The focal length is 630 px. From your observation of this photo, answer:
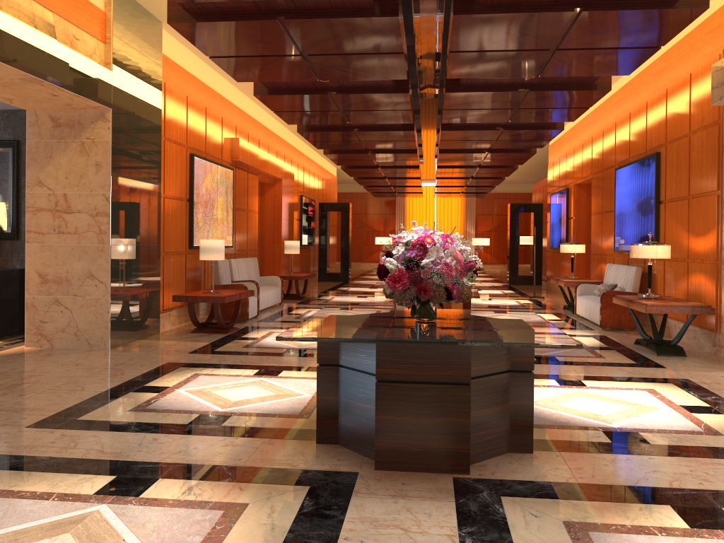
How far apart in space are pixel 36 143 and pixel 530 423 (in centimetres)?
629

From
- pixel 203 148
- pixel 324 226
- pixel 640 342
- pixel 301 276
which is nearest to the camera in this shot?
pixel 640 342

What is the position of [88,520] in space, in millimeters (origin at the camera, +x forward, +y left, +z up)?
(2799, 1221, -1222)

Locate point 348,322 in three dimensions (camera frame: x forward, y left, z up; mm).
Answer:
(3990, 88, -482)

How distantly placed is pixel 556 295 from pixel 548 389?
10.3m

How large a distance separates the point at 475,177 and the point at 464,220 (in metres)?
10.9

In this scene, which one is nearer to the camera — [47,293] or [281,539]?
[281,539]

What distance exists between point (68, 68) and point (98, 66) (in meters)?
0.59

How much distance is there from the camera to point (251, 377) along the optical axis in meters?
5.78

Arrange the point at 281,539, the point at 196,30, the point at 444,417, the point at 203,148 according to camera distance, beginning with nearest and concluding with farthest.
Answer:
1. the point at 281,539
2. the point at 444,417
3. the point at 196,30
4. the point at 203,148

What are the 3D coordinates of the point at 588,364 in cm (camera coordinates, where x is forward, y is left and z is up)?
(656, -237, -124)

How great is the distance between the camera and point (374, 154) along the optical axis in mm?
14429

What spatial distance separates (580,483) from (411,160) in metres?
12.5

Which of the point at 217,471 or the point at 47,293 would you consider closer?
the point at 217,471

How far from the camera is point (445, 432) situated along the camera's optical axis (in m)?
3.40

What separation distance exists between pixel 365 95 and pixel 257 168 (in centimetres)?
474

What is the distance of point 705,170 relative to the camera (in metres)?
7.45

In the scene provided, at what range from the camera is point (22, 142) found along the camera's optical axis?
27.4 ft

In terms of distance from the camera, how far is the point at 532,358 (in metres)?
3.74

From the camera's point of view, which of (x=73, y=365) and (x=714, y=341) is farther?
(x=714, y=341)

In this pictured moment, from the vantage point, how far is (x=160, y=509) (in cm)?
292

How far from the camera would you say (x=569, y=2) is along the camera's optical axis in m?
5.46

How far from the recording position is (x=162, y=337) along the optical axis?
807cm
